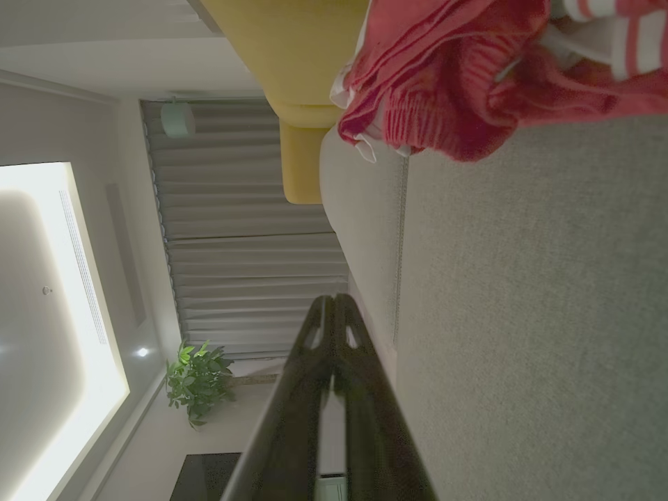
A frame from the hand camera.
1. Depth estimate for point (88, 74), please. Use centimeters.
223.9 centimeters
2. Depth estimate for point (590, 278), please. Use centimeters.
13.6 centimeters
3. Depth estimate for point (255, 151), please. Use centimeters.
362.7 centimeters
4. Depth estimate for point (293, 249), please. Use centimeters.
392.8 centimeters
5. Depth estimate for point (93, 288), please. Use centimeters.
291.1 centimeters
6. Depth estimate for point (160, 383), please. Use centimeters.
384.8 centimeters
